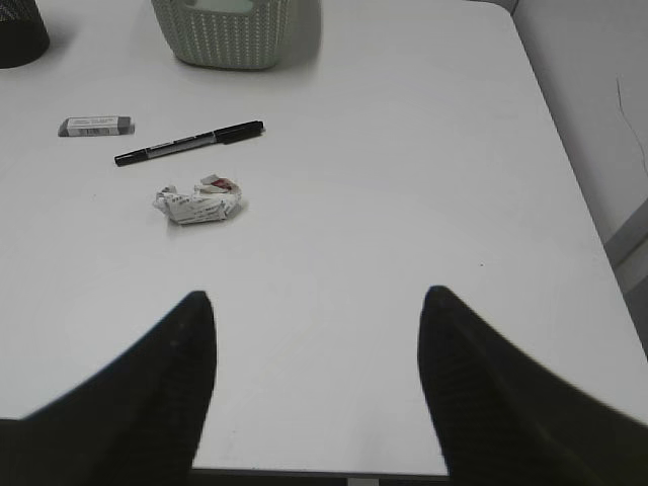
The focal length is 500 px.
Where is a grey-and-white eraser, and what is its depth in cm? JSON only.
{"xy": [84, 126], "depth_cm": 45.6}
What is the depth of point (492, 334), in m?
0.095
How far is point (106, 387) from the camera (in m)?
0.078
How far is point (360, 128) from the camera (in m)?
0.499
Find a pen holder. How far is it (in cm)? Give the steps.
Position in the image: (230, 34)
Edge pixels: (164, 34), (287, 34)
Size in the image = 287 - 164 = 123 px
Actual size ≈ 12.3 cm
Distance = focal length * actual size / size in the image = 500 * 12.3 / 123 = 50.0 cm
